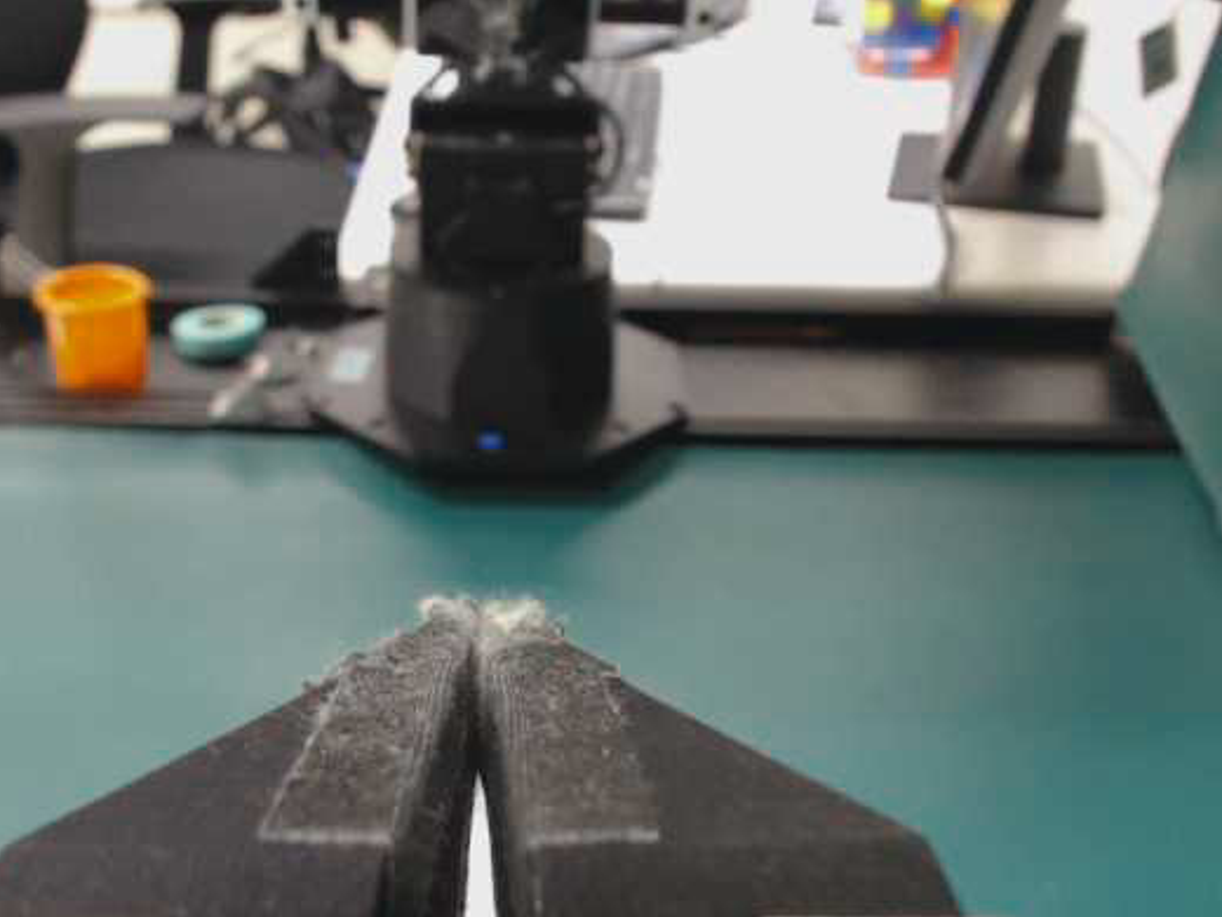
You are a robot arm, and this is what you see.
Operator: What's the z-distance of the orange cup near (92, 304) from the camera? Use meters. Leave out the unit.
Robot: 0.873
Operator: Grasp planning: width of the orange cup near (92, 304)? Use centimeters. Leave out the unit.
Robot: 5.9
